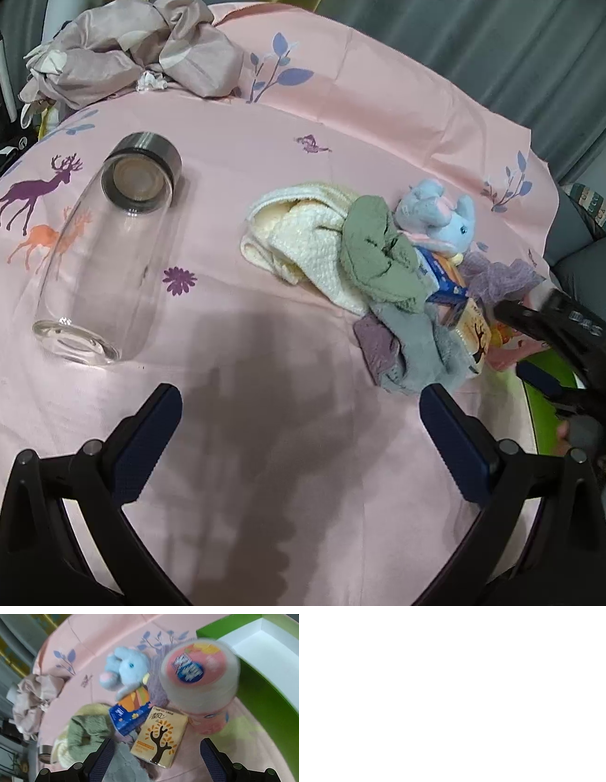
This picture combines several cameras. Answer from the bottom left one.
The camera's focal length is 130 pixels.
<question>what is distance of the yellow tissue pack at (160, 739) to the camera
(Unit: cm) Format: JSON</question>
<answer>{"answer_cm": 15.3}</answer>
<question>Let's figure out how wide the yellow tissue pack at (160, 739) is. (Unit: cm) Format: JSON</question>
<answer>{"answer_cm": 5.4}</answer>
<question>Say the depth of the grey cloth at (126, 773). (Unit: cm) Format: JSON</question>
<answer>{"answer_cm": 15.9}</answer>
<question>Estimate how far from the lens the round pink wet-wipe tub at (198, 678) is. (Unit: cm) Format: JSON</question>
<answer>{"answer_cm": 8.1}</answer>
